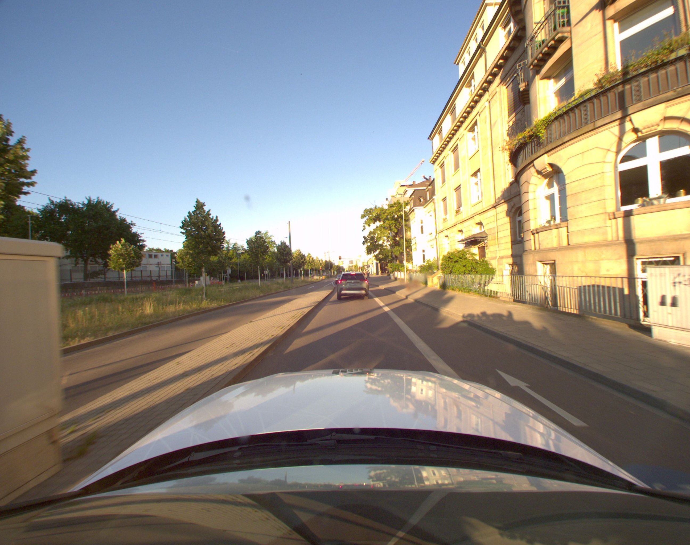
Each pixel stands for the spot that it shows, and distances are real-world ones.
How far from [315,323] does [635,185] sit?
15.8 meters

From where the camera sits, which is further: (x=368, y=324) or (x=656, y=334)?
(x=368, y=324)

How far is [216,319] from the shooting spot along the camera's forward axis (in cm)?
1003

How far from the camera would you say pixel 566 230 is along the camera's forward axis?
344 inches

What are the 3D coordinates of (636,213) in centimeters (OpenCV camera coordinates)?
(782, -154, 703)

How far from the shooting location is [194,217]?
15784 mm

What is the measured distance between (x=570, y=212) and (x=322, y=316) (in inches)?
354

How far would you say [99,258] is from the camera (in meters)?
44.9

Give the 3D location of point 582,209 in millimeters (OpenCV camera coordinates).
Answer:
(7366, -1919, 8158)

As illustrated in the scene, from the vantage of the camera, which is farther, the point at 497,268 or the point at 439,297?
the point at 497,268

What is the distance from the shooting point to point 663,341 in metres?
4.59

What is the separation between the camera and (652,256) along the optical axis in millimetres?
6881

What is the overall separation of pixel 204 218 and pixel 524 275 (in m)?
16.9

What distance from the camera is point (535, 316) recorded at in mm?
7306

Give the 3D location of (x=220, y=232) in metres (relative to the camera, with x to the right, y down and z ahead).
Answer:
(-8.11, -2.39, 16.14)

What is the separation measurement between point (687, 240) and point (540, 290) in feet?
12.9

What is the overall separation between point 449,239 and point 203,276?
22782 millimetres

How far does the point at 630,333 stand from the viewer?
5.16 m

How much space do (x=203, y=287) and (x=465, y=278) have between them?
55.3 feet

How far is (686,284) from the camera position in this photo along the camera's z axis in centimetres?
427

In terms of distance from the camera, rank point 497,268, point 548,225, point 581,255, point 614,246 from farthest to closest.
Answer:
point 497,268 → point 548,225 → point 581,255 → point 614,246

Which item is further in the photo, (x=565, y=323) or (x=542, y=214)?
(x=542, y=214)

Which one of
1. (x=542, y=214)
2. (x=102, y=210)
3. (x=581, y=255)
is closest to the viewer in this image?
(x=581, y=255)
